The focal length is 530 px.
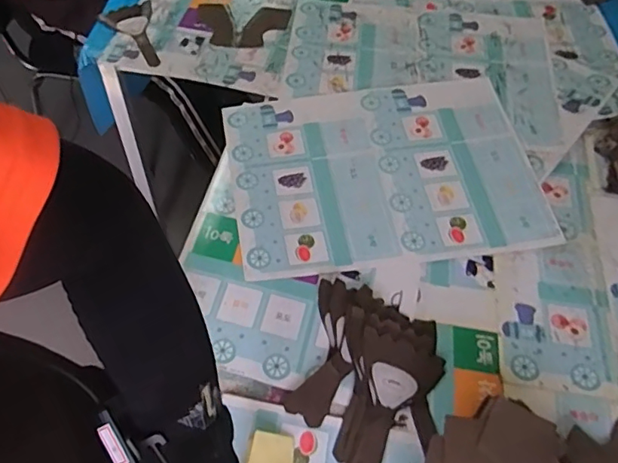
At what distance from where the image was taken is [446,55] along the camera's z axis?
117.7 centimetres

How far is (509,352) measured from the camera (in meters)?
0.821

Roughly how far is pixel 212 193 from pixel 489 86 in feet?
1.961

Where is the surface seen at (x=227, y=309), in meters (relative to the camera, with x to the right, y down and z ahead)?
(-0.127, 0.122, 0.806)

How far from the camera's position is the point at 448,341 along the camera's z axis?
0.818 m

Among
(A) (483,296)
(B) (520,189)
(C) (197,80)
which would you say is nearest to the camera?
(A) (483,296)

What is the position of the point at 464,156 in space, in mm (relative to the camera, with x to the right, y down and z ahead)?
(276, -133, 1022)

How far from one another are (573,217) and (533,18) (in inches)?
21.27

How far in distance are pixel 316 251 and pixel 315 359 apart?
0.614 feet

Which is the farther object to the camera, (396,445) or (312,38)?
(312,38)

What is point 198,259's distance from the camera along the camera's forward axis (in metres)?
0.849

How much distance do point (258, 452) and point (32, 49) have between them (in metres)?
1.447

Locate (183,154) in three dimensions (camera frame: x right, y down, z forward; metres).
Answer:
(-0.438, -0.263, 1.809)

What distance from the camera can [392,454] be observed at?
2.347 feet

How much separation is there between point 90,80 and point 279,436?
0.900m

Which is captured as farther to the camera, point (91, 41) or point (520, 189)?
point (91, 41)

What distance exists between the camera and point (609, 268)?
36.20 inches

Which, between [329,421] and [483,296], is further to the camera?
[483,296]

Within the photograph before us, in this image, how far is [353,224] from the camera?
0.917 meters

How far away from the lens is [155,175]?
1795 mm

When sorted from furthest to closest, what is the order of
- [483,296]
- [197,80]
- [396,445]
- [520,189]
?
[197,80] > [520,189] > [483,296] > [396,445]

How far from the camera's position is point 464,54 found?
1180 millimetres

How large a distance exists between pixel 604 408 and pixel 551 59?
73.1 cm
